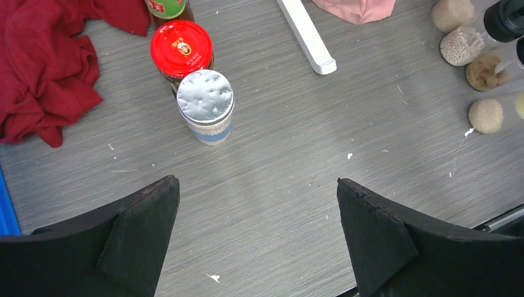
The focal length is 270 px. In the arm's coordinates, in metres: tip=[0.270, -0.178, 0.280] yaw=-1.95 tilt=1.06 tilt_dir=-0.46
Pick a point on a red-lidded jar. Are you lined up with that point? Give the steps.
Red-lidded jar: at (180, 49)
Going straight down, the gripper lands at: (236, 192)
Gap right in the image ~ -0.069 m
Gap up in the image ~ 0.148 m
Image right, in the arm's axes = (cos(yaw), sin(yaw)) = (cos(-1.95), sin(-1.95)) = (-0.370, -0.929)
Image up, in the arm's axes = (-sin(yaw), cos(yaw)) = (0.929, -0.370)
Move = gap right * image right + gap up * image up = -0.069 * (-0.370, -0.929) + 0.148 * (0.929, -0.370) = (0.163, 0.009) m
Goal = tip + move = (0.270, -0.178) + (0.163, 0.009) = (0.433, -0.169) m
Length of the move = sqrt(0.163**2 + 0.009**2) = 0.163 m
Lined up (within 0.02 m)? 0.163 >= 0.02, so no
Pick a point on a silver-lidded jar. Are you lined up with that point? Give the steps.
Silver-lidded jar: at (206, 100)
Going straight down, the gripper lands at: (236, 192)
Gap right in the image ~ -0.038 m
Gap up in the image ~ 0.088 m
Image right, in the arm's axes = (cos(yaw), sin(yaw)) = (cos(-1.95), sin(-1.95)) = (-0.370, -0.929)
Image up, in the arm's axes = (-sin(yaw), cos(yaw)) = (0.929, -0.370)
Move = gap right * image right + gap up * image up = -0.038 * (-0.370, -0.929) + 0.088 * (0.929, -0.370) = (0.096, 0.003) m
Goal = tip + move = (0.270, -0.178) + (0.096, 0.003) = (0.366, -0.175) m
Length of the move = sqrt(0.096**2 + 0.003**2) = 0.096 m
Lined up (within 0.02 m)? 0.096 >= 0.02, so no
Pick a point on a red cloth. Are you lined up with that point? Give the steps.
Red cloth: at (43, 69)
Going straight down, the gripper lands at: (236, 192)
Gap right in the image ~ -0.257 m
Gap up in the image ~ 0.157 m
Image right, in the arm's axes = (cos(yaw), sin(yaw)) = (cos(-1.95), sin(-1.95)) = (-0.370, -0.929)
Image up, in the arm's axes = (-sin(yaw), cos(yaw)) = (0.929, -0.370)
Move = gap right * image right + gap up * image up = -0.257 * (-0.370, -0.929) + 0.157 * (0.929, -0.370) = (0.241, 0.181) m
Goal = tip + move = (0.270, -0.178) + (0.241, 0.181) = (0.511, 0.003) m
Length of the move = sqrt(0.241**2 + 0.181**2) = 0.301 m
Lined up (within 0.02 m)? 0.301 >= 0.02, so no
